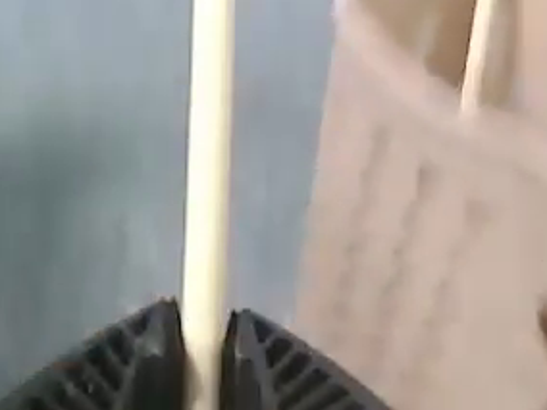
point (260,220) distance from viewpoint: 38.9 cm
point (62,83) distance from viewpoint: 43.4 cm
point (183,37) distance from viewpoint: 46.8 cm
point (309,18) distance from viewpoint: 49.5 cm
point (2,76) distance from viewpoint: 43.6 cm
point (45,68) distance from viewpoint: 44.2 cm
